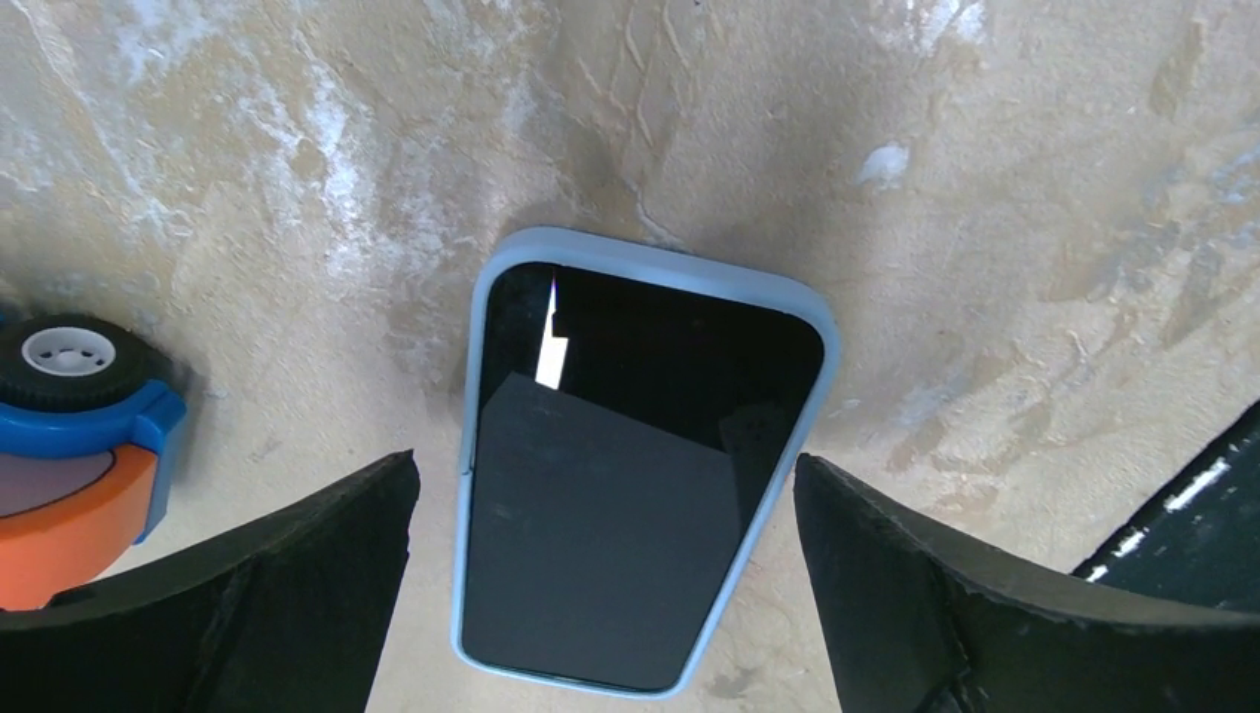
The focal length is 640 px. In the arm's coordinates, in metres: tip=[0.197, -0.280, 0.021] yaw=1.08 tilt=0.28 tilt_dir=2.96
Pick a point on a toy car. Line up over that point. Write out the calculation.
Toy car: at (94, 412)
Spot straight below the gripper: (606, 462)
Gap right in the picture ≈ -0.106 m
Gap up in the picture ≈ 0.018 m
Picture right, in the arm's axes = (cos(yaw), sin(yaw)) = (cos(1.08), sin(1.08)) = (0.471, 0.882)
Picture up, in the arm's axes = (-sin(yaw), cos(yaw)) = (-0.882, 0.471)
Move = gap right * picture right + gap up * picture up = -0.106 * (0.471, 0.882) + 0.018 * (-0.882, 0.471) = (-0.066, -0.085) m
Goal = tip + move = (0.197, -0.280) + (-0.066, -0.085) = (0.131, -0.365) m
Length of the move = sqrt((-0.066)^2 + (-0.085)^2) = 0.108 m
Lined up to begin with (within 0.02 m)? 0.108 >= 0.02, so no
